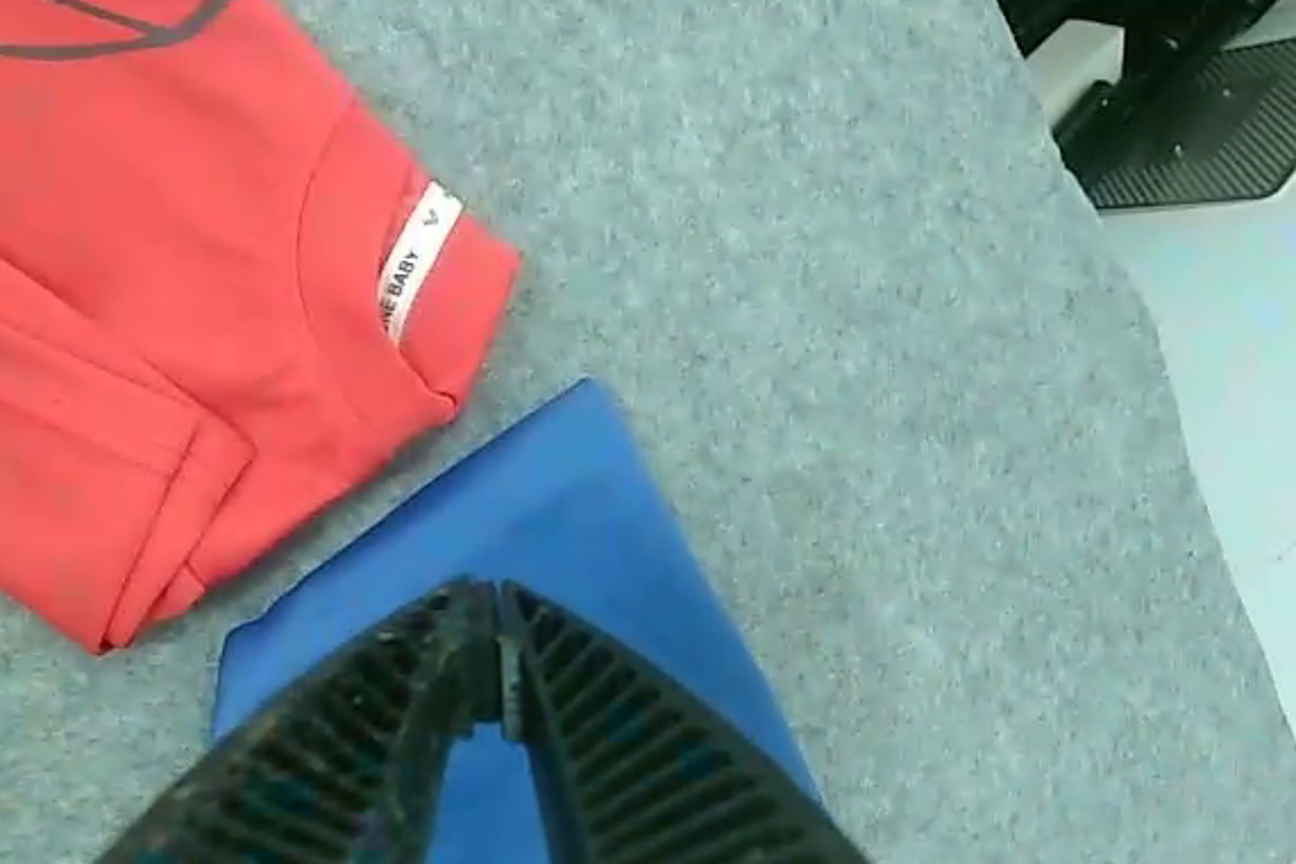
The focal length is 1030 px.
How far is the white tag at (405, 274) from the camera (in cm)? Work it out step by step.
Real size ≈ 3.8 cm
Edges: (383, 322), (444, 191)
Size in pixels = sqrt((444 - 383)^2 + (322 - 191)^2) = 145 px
Depth = focal length * real size / size in pixels = 1030 * 3.8 / 145 = 27.0 cm
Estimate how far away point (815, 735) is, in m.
0.367
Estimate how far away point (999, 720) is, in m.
0.404
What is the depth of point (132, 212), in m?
0.253
